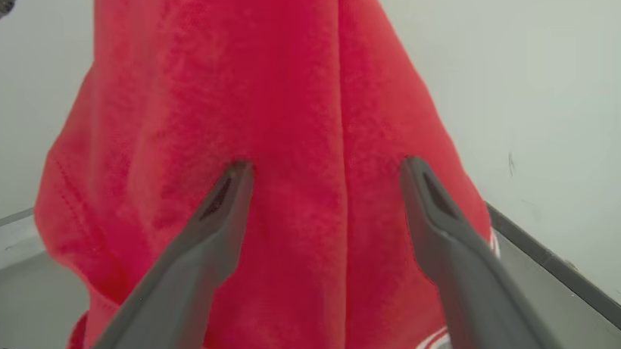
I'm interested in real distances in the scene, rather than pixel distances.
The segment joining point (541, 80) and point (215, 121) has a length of 70 cm.
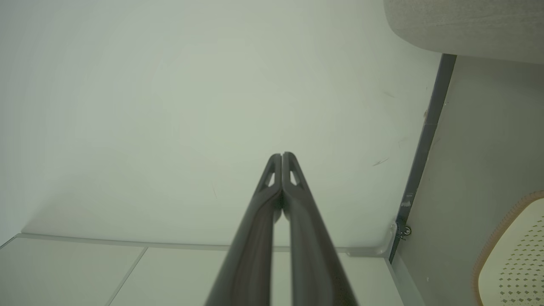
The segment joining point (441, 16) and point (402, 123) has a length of 56 cm.
